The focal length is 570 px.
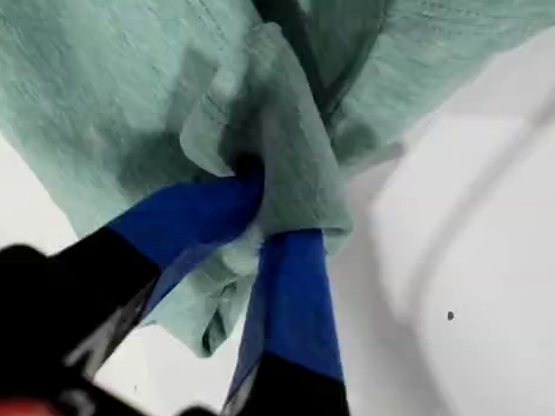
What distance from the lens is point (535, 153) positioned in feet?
0.546

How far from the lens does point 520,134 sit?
6.53 inches

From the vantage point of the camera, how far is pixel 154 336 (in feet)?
0.807

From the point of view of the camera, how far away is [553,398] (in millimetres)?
194

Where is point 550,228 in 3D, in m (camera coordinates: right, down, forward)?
(0.081, 0.006, 0.172)

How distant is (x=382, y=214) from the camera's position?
18.9cm

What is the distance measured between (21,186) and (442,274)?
17.1cm

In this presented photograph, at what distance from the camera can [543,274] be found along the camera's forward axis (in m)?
0.179

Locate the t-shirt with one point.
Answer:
[75,61]

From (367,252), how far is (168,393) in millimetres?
121

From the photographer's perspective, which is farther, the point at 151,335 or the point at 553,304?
the point at 151,335

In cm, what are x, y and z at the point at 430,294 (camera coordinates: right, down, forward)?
(5.2, 2.9, 19.4)

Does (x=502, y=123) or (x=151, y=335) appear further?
(x=151, y=335)

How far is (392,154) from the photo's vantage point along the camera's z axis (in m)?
0.181

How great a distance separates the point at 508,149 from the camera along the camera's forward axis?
16.9 cm

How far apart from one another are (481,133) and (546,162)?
1.9 cm

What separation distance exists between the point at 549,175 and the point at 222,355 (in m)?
0.141
